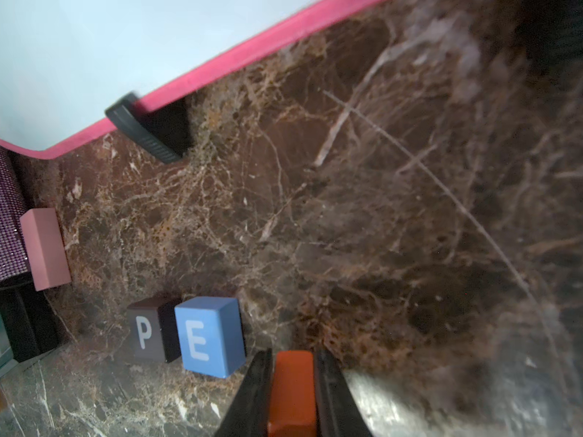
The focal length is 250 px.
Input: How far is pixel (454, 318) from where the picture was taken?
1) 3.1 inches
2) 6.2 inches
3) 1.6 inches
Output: 1
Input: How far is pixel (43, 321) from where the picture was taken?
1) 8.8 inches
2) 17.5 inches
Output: 1
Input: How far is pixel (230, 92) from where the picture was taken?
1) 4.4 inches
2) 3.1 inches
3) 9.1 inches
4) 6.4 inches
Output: 1
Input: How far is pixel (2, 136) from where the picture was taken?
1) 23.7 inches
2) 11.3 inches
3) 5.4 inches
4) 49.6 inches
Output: 3
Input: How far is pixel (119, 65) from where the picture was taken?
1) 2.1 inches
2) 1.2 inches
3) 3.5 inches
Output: 3
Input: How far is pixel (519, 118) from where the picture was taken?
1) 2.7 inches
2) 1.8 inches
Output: 1
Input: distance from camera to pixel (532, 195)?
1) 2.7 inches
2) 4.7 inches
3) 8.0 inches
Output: 1
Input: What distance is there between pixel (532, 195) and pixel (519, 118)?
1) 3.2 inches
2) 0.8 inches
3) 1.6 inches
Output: 2
